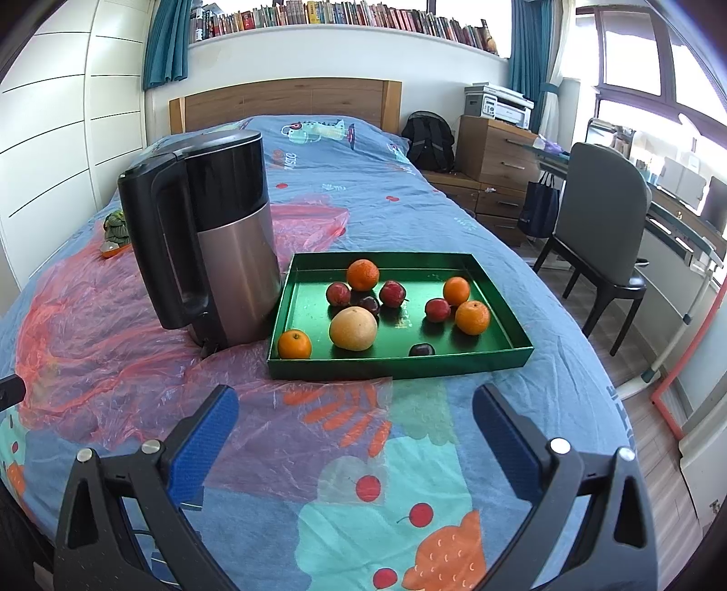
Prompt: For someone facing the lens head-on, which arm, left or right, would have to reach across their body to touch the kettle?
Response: left

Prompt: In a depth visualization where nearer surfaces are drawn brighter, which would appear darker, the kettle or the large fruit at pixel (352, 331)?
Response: the large fruit

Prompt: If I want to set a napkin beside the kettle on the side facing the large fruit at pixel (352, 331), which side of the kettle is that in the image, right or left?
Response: right

